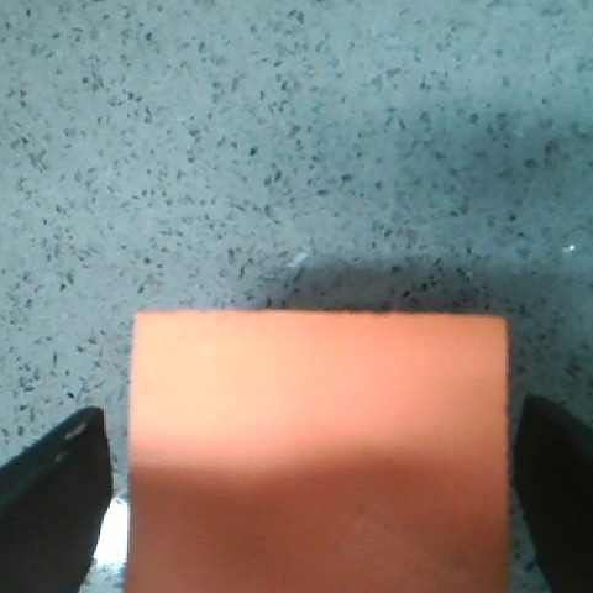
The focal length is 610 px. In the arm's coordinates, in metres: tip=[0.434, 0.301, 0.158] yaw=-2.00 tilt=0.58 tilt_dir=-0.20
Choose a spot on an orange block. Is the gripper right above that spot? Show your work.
Orange block: pixel (319, 451)
Where the gripper would land: (326, 449)
Offset right in the image ~ 0.001 m
Offset up in the image ~ 0.002 m
Image right, in the arm's axes = (cos(yaw), sin(yaw)) = (cos(-2.00), sin(-2.00)) = (-0.416, -0.909)
Image up, in the arm's axes = (-sin(yaw), cos(yaw)) = (0.909, -0.416)
Move = offset right * image right + offset up * image up = 0.001 * (-0.416, -0.909) + 0.002 * (0.909, -0.416) = (0.001, -0.002) m
Goal = tip + move = (0.434, 0.301) + (0.001, -0.002) = (0.435, 0.299) m
Distance to move = sqrt(0.001**2 + (-0.002)**2) = 0.002 m
Lined up (within 0.02 m)? 0.002 < 0.02, so yes
